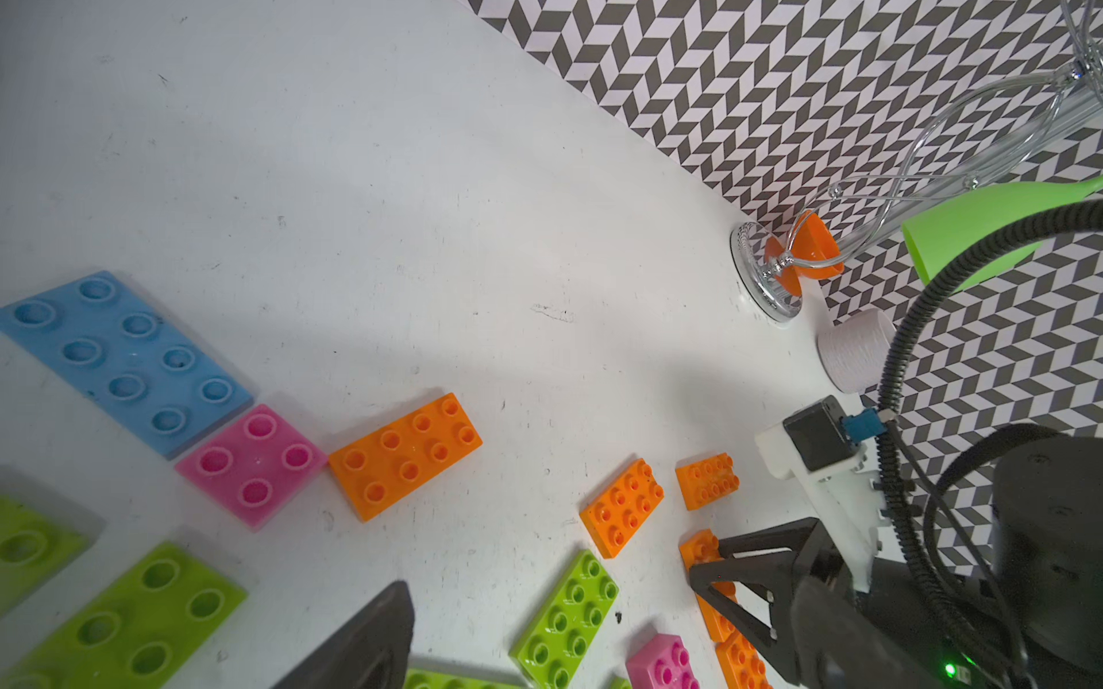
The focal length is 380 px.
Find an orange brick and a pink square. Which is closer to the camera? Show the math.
Orange brick: at (407, 456), depth ≈ 18.6 cm
Pink square: at (253, 463), depth ≈ 14.6 cm
Comparison: 14.6 < 18.6
Answer: pink square
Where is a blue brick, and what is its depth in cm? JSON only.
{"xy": [125, 359], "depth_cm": 14.2}
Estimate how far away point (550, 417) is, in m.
0.26
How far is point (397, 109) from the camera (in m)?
0.28
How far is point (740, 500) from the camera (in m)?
0.35
